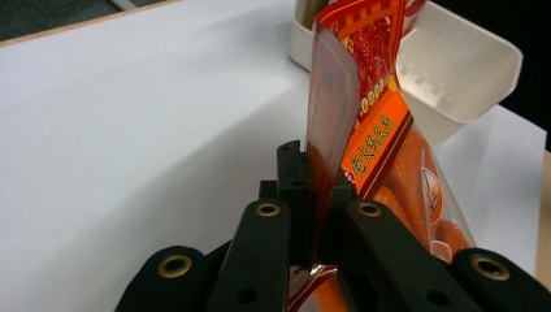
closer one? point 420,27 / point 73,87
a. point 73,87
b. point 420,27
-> a.
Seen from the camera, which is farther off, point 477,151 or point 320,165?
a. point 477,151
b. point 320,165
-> a.
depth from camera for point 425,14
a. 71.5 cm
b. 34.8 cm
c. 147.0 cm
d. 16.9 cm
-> b.
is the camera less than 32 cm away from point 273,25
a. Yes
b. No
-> b.
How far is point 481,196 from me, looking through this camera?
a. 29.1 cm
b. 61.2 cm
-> a.
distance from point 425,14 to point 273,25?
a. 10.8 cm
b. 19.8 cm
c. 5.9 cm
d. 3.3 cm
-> b.
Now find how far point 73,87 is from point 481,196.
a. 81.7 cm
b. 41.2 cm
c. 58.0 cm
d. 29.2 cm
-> b.
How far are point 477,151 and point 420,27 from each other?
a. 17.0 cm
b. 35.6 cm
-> a.
